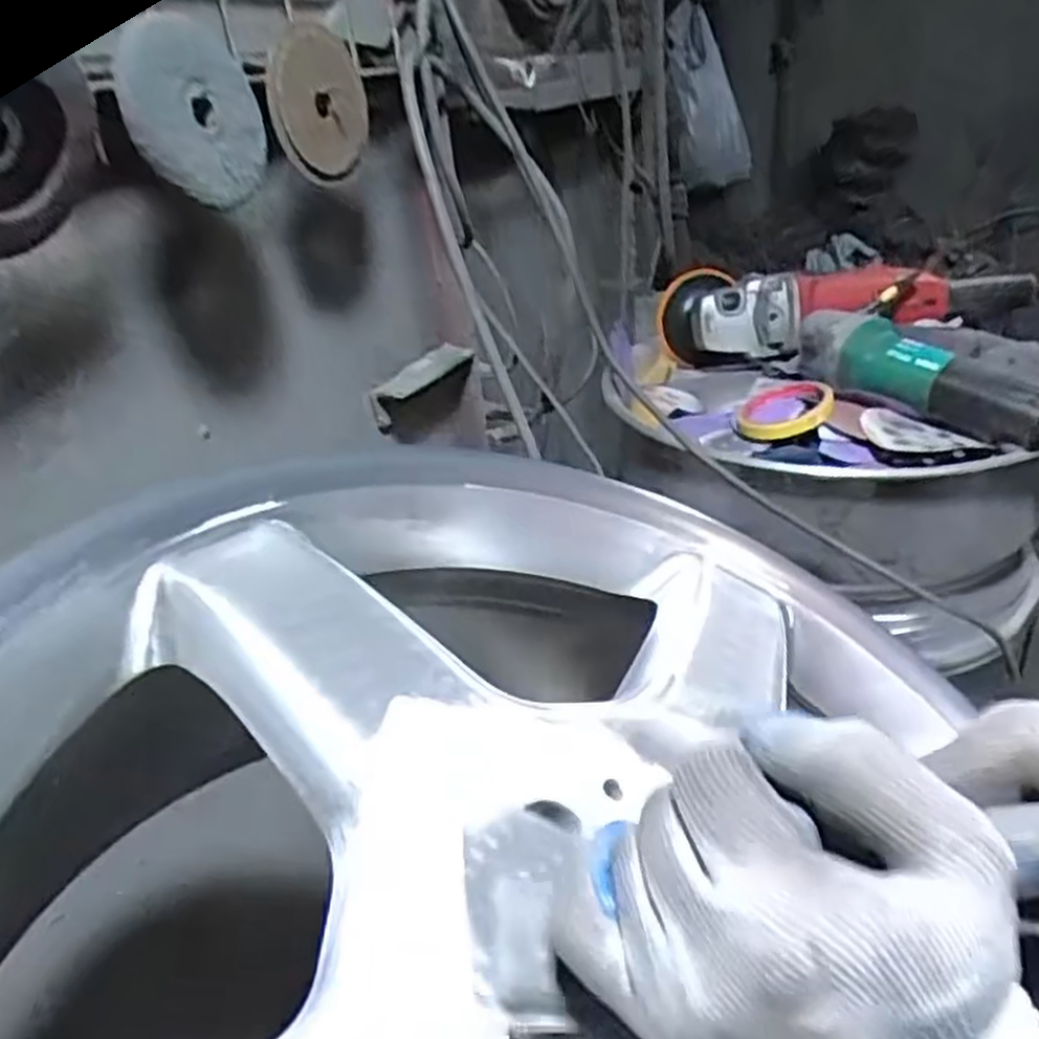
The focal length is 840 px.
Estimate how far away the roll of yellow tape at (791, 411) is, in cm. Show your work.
Opposite edges: (736, 417), (835, 405)
Physical size ≈ 9.6 cm
Apparent size = √((835 − 736)² + (417 − 405)²) = 100 px
Distance from the camera = focal length × physical size / apparent size = 840 × 9.6 / 100 = 80.6 cm
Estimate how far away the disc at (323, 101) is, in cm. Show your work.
Opposite edges: (296, 19), (338, 184)
Physical size ≈ 10.9 cm
Apparent size = √((338 − 296)² + (184 − 19)²) = 170 px
Distance from the camera = focal length × physical size / apparent size = 840 × 10.9 / 170 = 53.9 cm
